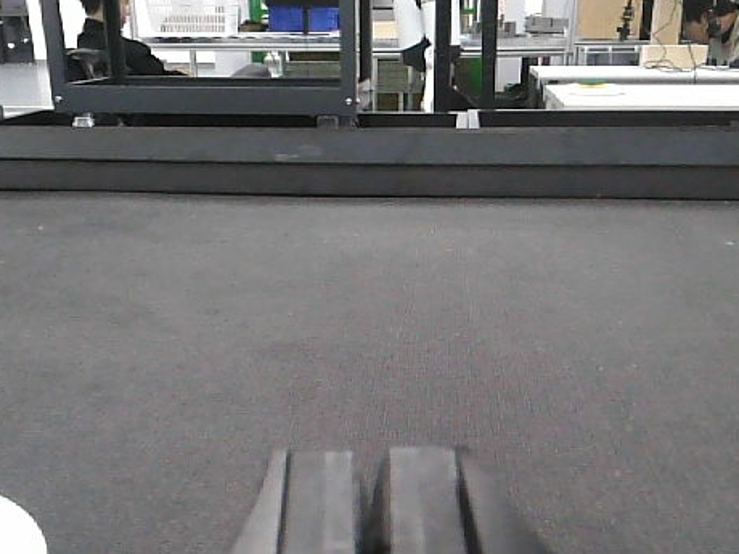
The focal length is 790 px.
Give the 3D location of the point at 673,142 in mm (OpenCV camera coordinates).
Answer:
(365, -162, 963)

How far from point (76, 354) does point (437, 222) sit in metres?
0.451

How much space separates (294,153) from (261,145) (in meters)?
0.045

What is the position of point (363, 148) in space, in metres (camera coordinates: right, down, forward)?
(-0.007, -0.164, 1.014)

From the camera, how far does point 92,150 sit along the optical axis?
3.426ft

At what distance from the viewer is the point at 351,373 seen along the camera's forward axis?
1.709 feet

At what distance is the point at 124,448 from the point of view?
43.5 cm

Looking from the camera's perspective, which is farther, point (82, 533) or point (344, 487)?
point (82, 533)

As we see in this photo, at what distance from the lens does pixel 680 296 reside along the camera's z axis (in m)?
0.647

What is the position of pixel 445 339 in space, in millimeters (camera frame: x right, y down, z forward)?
(55, 45, 572)

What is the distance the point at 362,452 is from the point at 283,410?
6.3cm

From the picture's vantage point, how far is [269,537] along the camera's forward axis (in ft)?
0.300

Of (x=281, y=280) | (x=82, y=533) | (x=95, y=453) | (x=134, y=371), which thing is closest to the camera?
(x=82, y=533)

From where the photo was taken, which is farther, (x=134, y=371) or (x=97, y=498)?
(x=134, y=371)

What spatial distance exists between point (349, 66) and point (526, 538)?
1.700 meters

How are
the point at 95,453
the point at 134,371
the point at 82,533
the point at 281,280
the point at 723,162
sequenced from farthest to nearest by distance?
the point at 723,162, the point at 281,280, the point at 134,371, the point at 95,453, the point at 82,533

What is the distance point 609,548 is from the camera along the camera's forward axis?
353 millimetres

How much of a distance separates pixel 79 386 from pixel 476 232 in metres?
0.466

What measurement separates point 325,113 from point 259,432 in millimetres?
1364

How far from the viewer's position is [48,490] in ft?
1.292

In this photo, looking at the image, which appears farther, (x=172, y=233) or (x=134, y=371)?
(x=172, y=233)

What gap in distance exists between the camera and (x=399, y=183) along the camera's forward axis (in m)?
1.030

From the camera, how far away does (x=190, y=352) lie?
55.5cm
